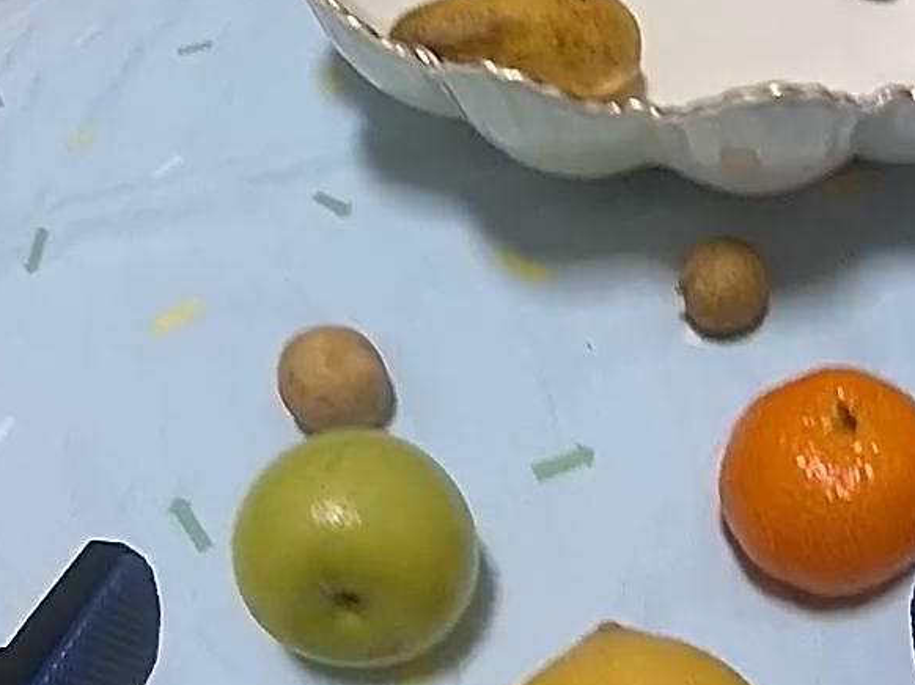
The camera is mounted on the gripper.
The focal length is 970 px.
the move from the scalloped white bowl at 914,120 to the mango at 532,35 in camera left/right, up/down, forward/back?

9.0 cm to the left, 2.9 cm up, 4.4 cm forward

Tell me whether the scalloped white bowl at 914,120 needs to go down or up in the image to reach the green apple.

down

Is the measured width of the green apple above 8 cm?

no

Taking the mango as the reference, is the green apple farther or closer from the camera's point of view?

closer

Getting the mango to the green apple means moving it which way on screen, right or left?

left

